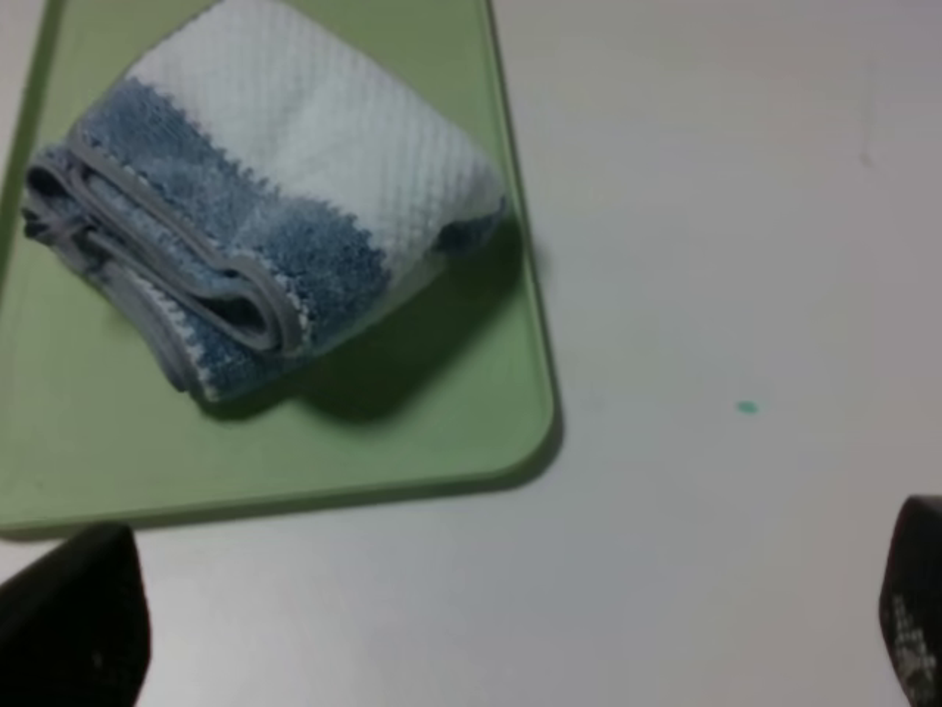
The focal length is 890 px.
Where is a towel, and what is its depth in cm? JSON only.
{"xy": [259, 192], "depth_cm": 36.3}
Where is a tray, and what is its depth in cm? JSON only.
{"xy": [433, 404], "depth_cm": 39.9}
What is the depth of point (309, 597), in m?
0.354
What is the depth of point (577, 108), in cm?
50.3
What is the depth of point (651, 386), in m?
0.405
